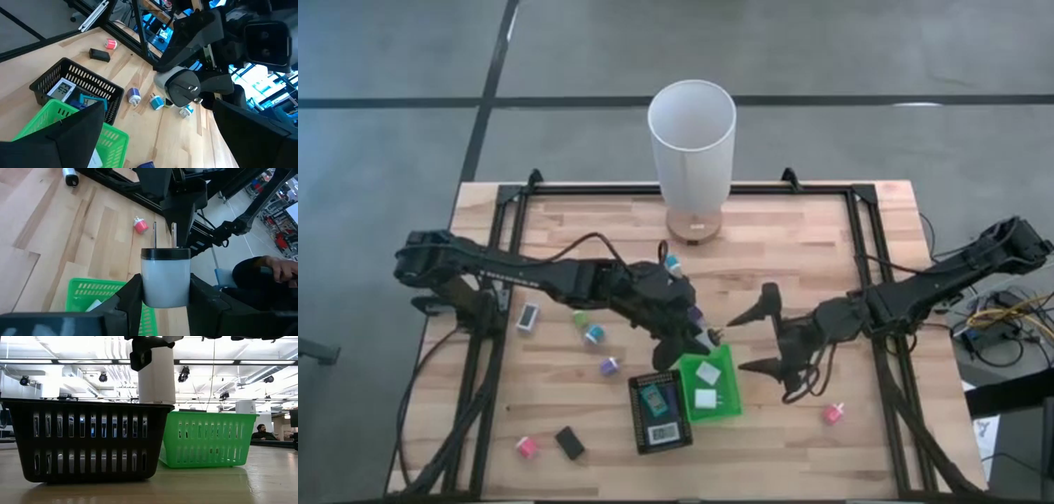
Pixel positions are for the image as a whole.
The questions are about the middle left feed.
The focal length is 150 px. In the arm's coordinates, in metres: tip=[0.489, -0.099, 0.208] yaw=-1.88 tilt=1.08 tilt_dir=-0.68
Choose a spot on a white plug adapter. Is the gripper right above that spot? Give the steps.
White plug adapter: at (166, 279)
Going straight down, the gripper lands at: (164, 279)
Offset right in the image ≈ -0.015 m
Offset up in the image ≈ -0.011 m
Image right, in the arm's axes = (cos(yaw), sin(yaw)) = (cos(-1.88), sin(-1.88)) = (-0.304, -0.953)
Image up, in the arm's axes = (-sin(yaw), cos(yaw)) = (0.953, -0.304)
Move = offset right × image right + offset up × image up = -0.015 × (-0.304, -0.953) + (-0.011) × (0.953, -0.304) = (-0.006, 0.018) m
Goal = tip + move = (0.489, -0.099) + (-0.006, 0.018) = (0.483, -0.081) m
Length of the move = √((-0.006)² + 0.018²) = 0.019 m
Lined up (within 0.02 m)? 0.019 < 0.02, so yes
